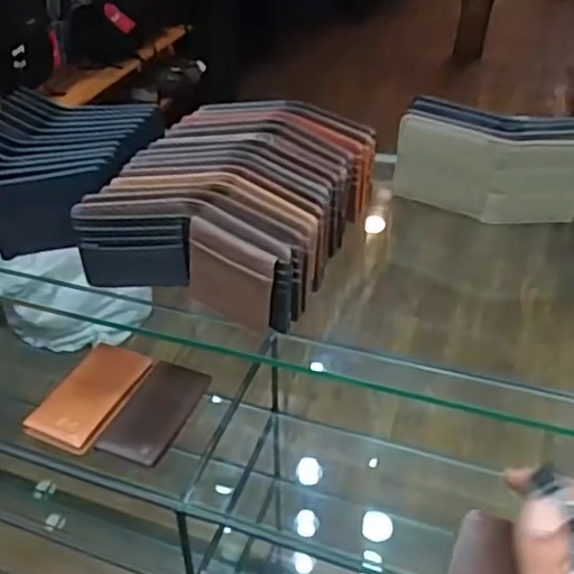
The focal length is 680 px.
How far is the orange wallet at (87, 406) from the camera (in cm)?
93.4
